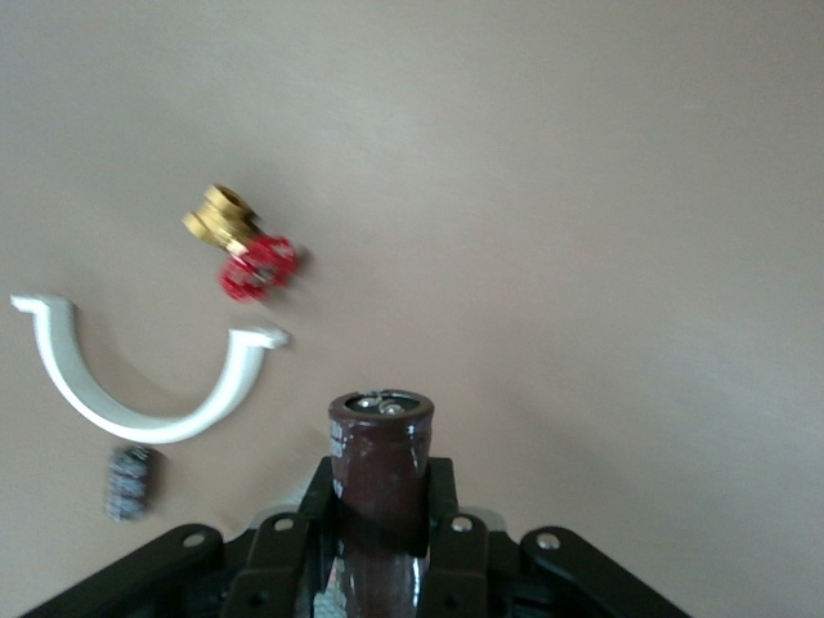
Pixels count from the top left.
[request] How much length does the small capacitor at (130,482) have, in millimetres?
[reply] 54 mm
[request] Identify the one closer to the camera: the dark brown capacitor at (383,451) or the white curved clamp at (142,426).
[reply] the dark brown capacitor
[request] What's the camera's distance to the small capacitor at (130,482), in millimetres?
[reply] 360 mm
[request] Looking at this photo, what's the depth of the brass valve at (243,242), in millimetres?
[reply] 318 mm
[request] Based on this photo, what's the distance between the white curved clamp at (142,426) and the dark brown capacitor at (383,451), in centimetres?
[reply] 30.1 cm
